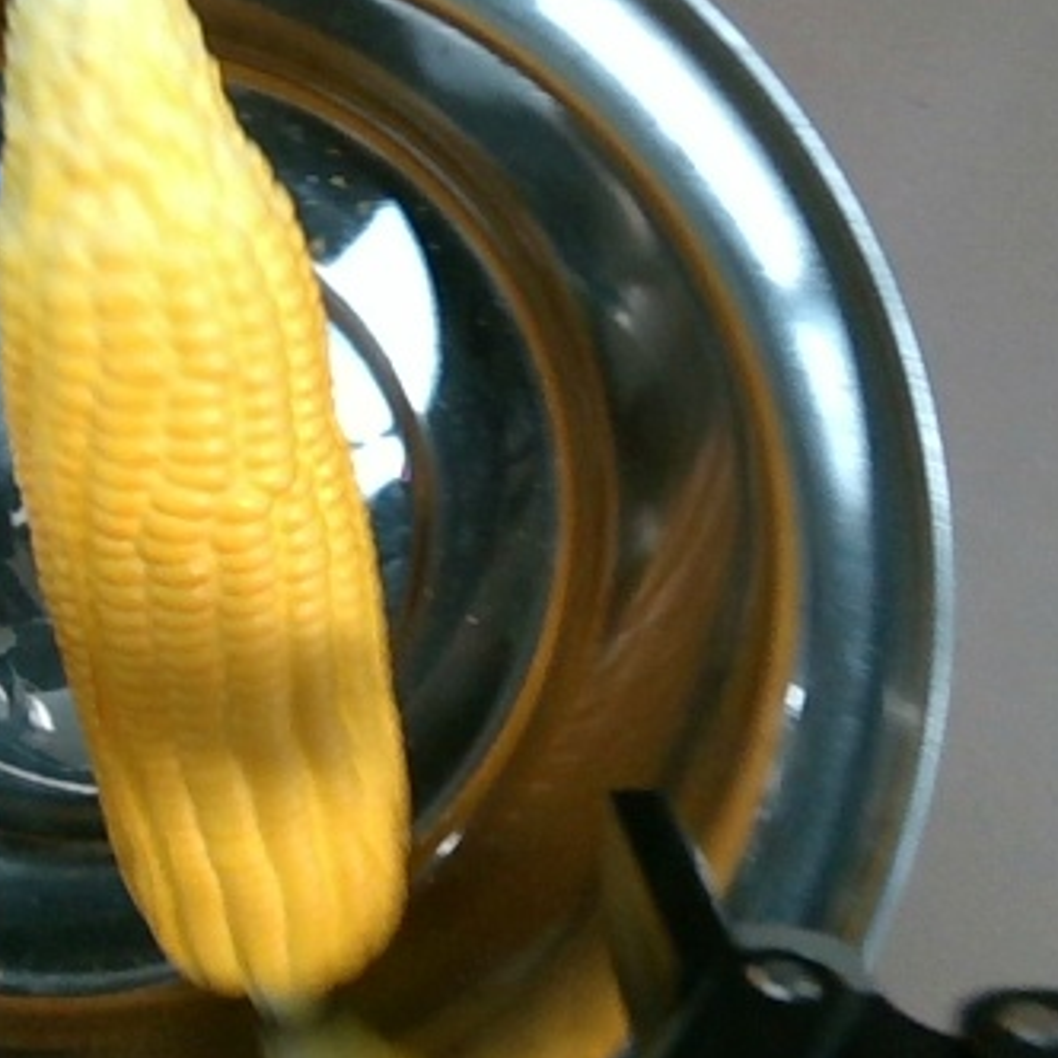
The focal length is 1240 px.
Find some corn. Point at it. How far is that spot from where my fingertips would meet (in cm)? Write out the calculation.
Where the fingertips would meet: pixel (290, 826), depth ≈ 16.4 cm
Corn: pixel (167, 396), depth ≈ 15.2 cm
Forward = object depth - fingertip depth = 15.2 - 16.4 = -1.2 cm
Right of the fingertips ≈ -1.4 cm
Down from the fingertips ≈ -5.7 cm
Distance = sqrt(forward^2 + right^2 + down^2) = sqrt((-1.2)^2 + (-1.4)^2 + (-5.7)^2) = 6.0 cm
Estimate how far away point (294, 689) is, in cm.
16.5
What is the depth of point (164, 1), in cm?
14.9
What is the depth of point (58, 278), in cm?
15.0
